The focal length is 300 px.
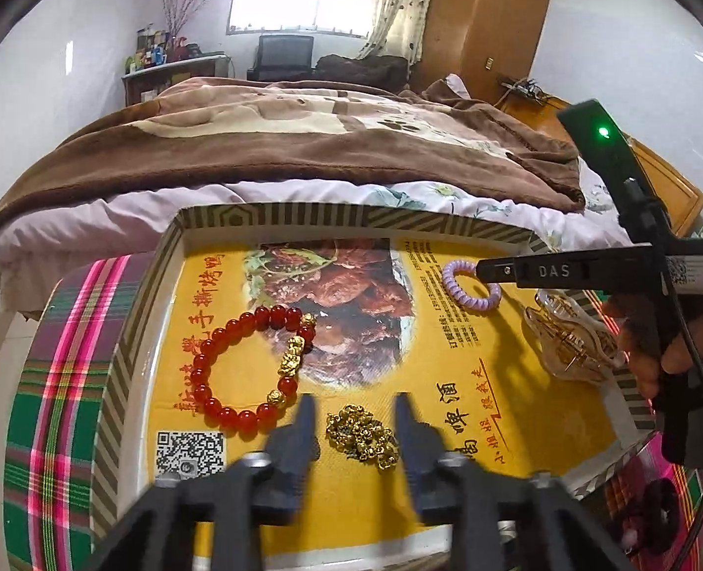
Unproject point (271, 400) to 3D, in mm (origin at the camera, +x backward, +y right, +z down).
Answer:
(-132, -38, 54)

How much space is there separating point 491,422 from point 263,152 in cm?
51.2

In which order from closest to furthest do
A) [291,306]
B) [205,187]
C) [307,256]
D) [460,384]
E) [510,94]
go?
1. [460,384]
2. [291,306]
3. [307,256]
4. [205,187]
5. [510,94]

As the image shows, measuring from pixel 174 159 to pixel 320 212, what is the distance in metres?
0.381

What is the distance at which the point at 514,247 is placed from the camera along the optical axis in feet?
0.912

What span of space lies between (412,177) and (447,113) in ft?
3.795

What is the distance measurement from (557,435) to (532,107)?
6.698 feet

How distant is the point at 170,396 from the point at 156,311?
2.18 inches

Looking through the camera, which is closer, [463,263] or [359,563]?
[359,563]

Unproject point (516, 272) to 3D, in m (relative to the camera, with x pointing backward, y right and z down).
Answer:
(-0.150, 0.091, -0.009)

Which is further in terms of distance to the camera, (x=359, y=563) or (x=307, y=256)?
(x=307, y=256)

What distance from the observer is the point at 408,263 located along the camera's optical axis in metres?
0.238

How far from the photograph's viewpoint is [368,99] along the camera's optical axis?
131.4cm

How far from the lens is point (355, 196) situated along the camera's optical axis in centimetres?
42.6

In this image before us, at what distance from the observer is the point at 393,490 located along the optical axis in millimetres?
114

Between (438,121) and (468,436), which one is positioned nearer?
(468,436)

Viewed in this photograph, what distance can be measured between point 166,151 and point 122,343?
1.652 ft

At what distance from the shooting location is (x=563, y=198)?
0.706 metres

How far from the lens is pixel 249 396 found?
0.456 ft

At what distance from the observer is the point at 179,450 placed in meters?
0.112

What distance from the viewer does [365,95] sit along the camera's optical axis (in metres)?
1.344

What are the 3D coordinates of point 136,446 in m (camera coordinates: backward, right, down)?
(-0.105, -0.107, 0.074)

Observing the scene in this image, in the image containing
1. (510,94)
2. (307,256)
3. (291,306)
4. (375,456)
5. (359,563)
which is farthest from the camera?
(510,94)
